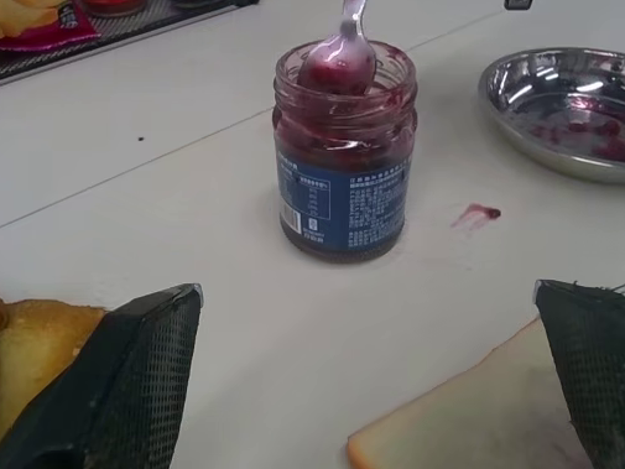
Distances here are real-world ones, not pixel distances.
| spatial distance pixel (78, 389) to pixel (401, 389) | 13 centimetres |
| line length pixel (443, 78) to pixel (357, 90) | 19 centimetres |
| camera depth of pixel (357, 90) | 18 centimetres |
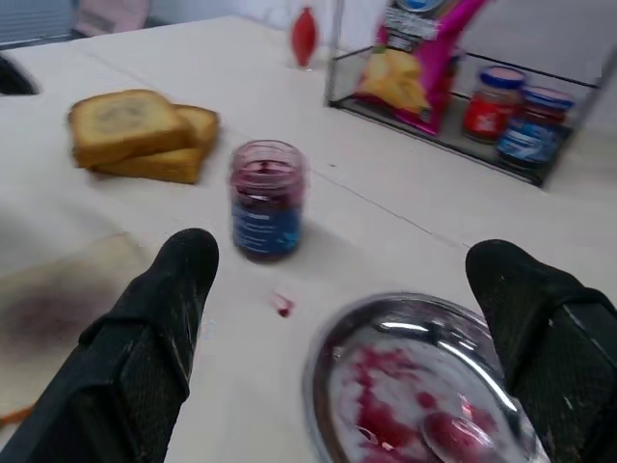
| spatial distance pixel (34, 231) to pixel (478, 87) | 49 centimetres |
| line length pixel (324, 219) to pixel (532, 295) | 27 centimetres |
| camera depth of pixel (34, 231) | 30 centimetres |
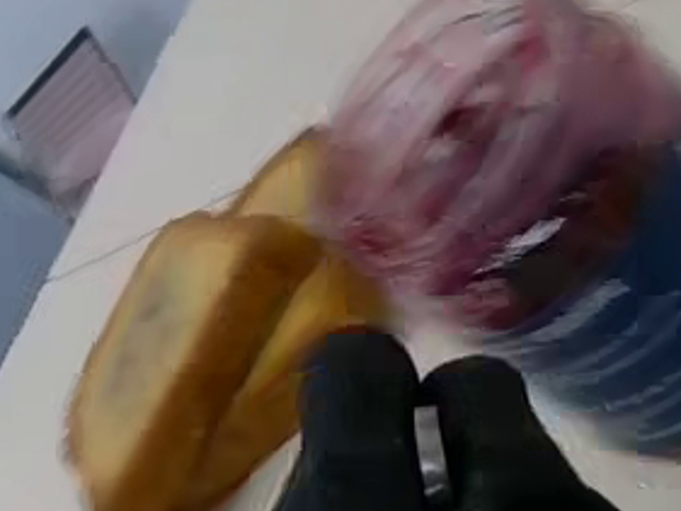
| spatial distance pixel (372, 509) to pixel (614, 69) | 9 centimetres |
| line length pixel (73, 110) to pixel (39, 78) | 6 centimetres |
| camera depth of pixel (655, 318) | 15 centimetres |
